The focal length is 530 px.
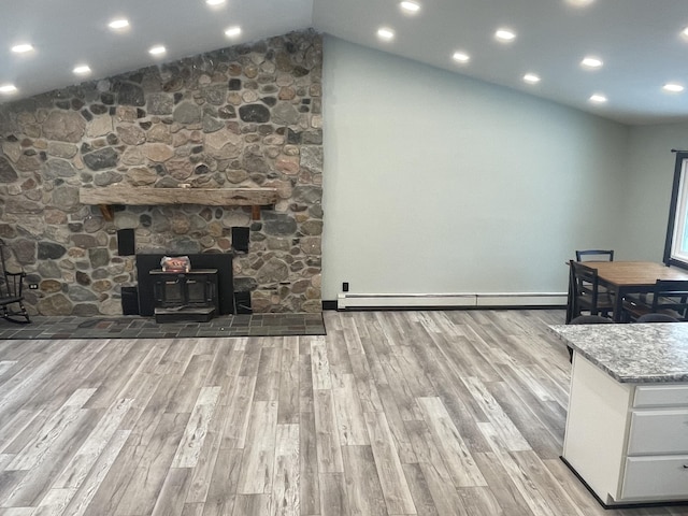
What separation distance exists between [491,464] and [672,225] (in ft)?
12.9

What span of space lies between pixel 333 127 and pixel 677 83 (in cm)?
327

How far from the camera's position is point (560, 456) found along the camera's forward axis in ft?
11.0

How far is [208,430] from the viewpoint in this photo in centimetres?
360

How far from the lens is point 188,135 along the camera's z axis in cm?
568

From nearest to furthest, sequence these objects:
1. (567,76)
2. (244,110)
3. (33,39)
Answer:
(33,39)
(567,76)
(244,110)

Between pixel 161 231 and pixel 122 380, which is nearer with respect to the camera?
pixel 122 380

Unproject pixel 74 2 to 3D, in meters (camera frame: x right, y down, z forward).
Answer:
(-1.67, -1.58, 3.28)

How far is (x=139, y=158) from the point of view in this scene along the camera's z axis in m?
5.67

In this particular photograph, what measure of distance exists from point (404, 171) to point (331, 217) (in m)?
1.00

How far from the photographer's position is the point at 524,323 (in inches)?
235

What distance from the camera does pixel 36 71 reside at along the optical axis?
464cm

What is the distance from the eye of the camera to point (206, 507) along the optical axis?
283 cm

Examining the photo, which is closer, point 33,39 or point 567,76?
point 33,39

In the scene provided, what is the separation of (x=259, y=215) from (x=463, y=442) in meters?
3.40

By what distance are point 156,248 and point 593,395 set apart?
4.63 meters

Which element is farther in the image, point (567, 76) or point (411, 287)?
point (411, 287)

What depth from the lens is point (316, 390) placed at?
4.21 m

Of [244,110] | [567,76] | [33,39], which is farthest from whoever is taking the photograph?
[244,110]

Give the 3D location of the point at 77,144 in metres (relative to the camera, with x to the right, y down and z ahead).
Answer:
(-2.81, -1.20, 5.57)

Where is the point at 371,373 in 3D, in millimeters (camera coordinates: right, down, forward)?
(237, 998, 4562)

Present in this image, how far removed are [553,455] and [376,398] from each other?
132cm

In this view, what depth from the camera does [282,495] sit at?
9.67 feet
